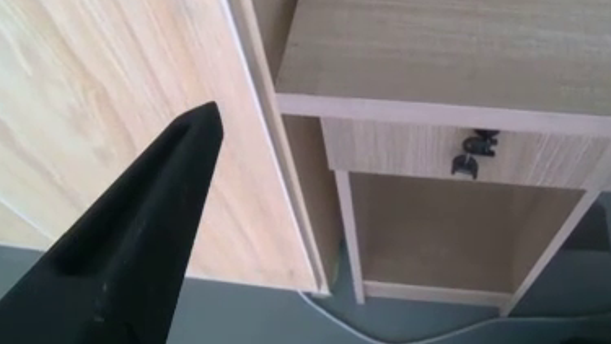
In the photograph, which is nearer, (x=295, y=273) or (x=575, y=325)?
(x=295, y=273)

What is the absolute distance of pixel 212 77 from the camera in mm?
469

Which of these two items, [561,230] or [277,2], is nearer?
[277,2]

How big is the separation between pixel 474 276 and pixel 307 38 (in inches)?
24.50

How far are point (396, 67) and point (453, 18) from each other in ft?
0.24

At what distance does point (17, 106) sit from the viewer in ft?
1.90

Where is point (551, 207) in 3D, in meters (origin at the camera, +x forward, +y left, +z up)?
(0.680, -0.319, -0.048)

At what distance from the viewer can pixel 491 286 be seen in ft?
2.98

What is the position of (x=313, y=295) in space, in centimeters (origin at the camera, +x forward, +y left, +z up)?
(105.8, -1.7, -23.6)

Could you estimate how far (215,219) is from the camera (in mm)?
745

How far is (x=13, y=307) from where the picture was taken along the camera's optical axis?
83 millimetres

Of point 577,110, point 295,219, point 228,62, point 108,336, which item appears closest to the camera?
point 108,336

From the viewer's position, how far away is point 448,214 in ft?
3.19

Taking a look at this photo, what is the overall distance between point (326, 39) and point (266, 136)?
128 millimetres

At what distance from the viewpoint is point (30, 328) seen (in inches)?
3.11

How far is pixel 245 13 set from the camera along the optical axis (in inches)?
16.40

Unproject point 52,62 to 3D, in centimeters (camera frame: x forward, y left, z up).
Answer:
(49.6, 21.6, 9.5)

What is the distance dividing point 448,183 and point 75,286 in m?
0.96

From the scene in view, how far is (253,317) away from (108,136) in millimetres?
570

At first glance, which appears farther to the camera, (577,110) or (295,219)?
(295,219)

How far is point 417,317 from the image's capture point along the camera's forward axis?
1018 mm

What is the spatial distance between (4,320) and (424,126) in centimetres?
39.4

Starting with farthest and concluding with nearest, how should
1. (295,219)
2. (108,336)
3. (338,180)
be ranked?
(295,219)
(338,180)
(108,336)
